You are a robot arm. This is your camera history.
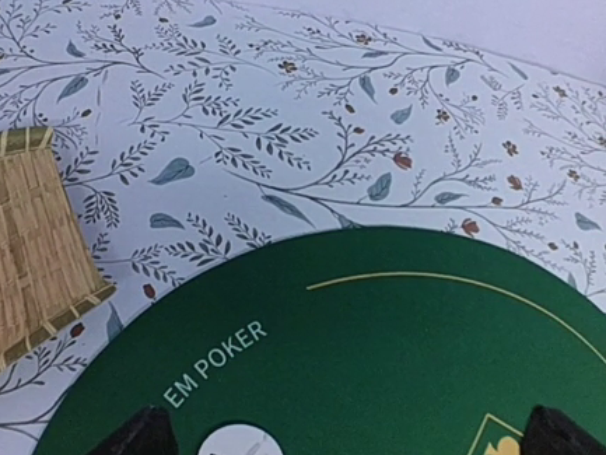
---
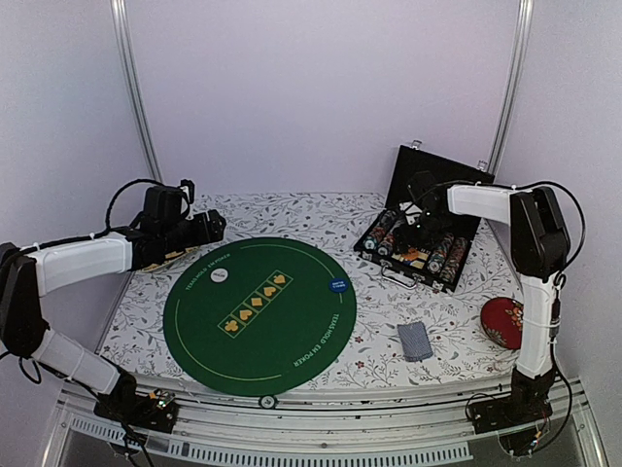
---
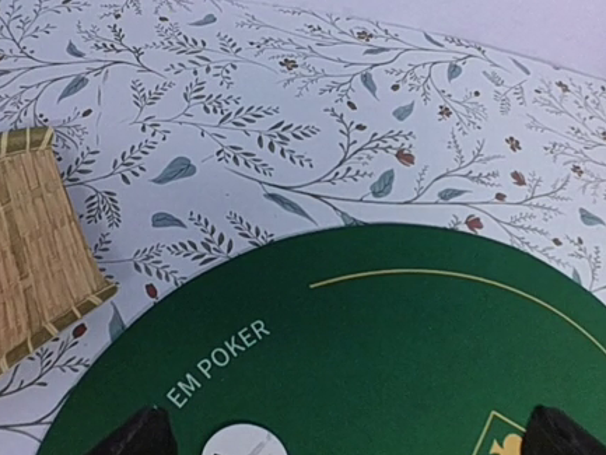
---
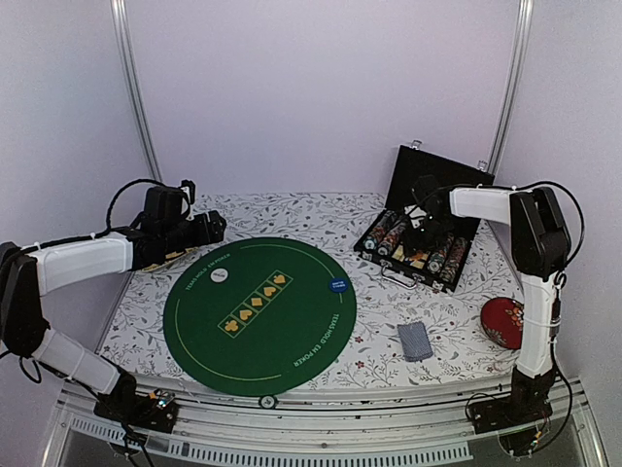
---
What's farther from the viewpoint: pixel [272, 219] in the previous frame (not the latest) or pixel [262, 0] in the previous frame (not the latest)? pixel [262, 0] in the previous frame (not the latest)
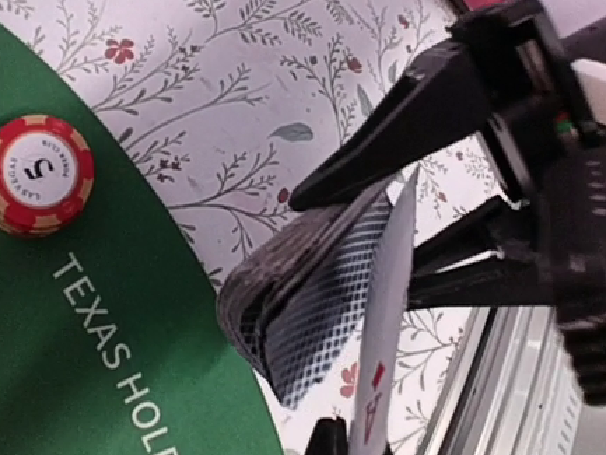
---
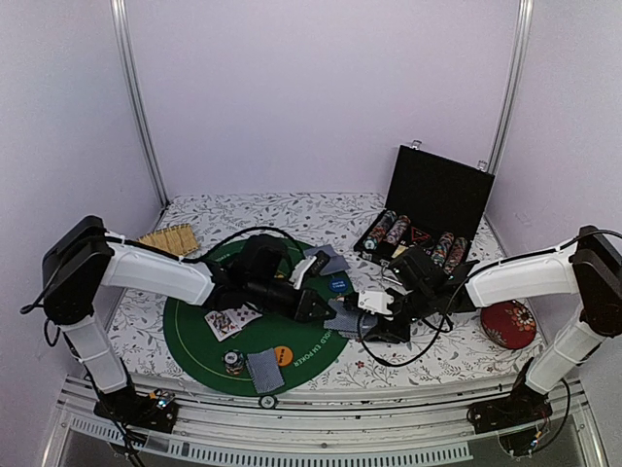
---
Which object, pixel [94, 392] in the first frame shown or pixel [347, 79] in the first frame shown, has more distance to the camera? pixel [347, 79] in the first frame shown
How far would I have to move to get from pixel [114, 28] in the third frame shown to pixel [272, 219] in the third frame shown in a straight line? 23.1 centimetres
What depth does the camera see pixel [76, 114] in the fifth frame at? 16.9 centimetres
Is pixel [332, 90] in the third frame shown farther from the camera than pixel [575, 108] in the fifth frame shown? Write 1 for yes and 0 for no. 1
